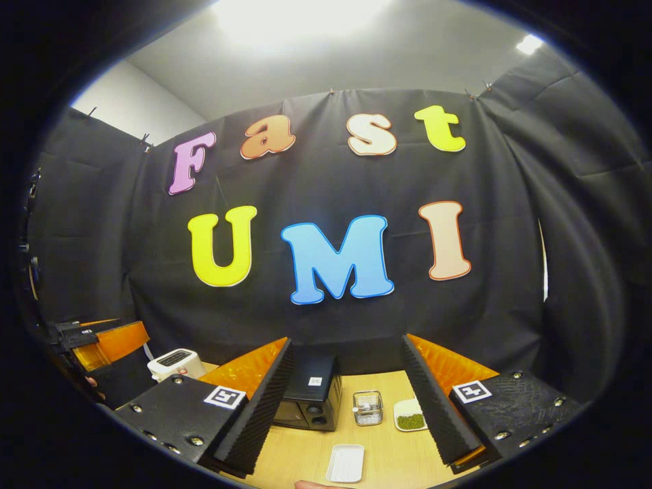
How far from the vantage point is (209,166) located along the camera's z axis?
77.8 centimetres

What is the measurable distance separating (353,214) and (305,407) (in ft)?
2.070

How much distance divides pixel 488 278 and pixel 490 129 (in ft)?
2.309

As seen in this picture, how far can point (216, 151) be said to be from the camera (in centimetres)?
78.0

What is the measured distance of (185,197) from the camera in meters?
0.779

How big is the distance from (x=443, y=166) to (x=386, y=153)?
0.705ft

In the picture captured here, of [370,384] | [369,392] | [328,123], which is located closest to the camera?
[369,392]

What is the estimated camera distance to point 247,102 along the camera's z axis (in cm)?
162.3

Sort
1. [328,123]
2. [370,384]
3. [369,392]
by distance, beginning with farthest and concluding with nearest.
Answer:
[328,123], [370,384], [369,392]

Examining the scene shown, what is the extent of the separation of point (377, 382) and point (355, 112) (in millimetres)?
1149

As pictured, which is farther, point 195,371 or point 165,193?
point 165,193

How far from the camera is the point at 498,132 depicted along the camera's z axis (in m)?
0.576

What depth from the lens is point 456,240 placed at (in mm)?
632

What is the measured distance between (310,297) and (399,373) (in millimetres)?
447

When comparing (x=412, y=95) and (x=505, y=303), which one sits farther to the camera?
(x=412, y=95)

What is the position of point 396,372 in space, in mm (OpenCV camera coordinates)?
(245, 518, 620)

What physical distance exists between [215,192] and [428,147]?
2.741ft

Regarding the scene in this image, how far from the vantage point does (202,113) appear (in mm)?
1672

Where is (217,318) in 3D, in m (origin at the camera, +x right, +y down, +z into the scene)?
(-0.421, 0.318, 0.717)

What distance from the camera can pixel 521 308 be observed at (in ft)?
1.683

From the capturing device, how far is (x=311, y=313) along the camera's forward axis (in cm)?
68.3

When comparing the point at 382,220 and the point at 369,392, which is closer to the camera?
the point at 369,392

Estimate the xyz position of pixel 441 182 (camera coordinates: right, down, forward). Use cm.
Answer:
(39.8, -24.9, 65.1)
